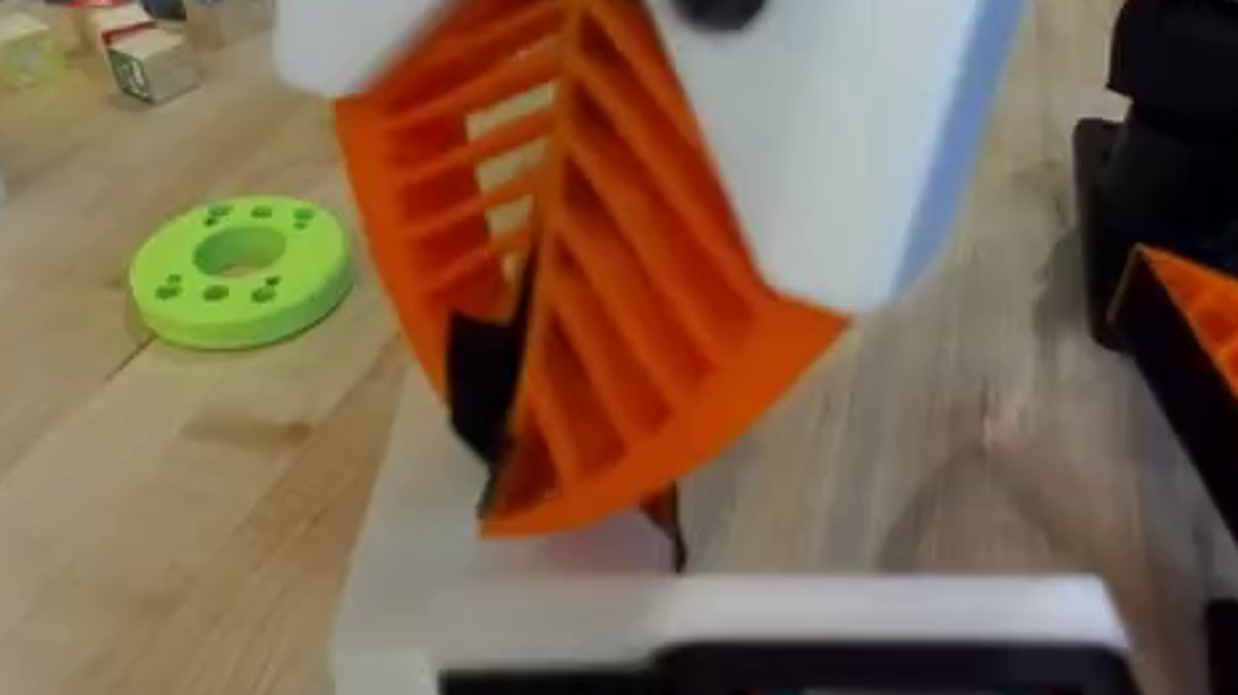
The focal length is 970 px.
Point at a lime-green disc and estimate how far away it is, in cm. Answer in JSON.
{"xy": [240, 270], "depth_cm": 43.3}
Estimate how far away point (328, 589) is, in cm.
31.3
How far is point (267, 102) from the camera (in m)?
0.558
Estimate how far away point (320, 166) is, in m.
0.508
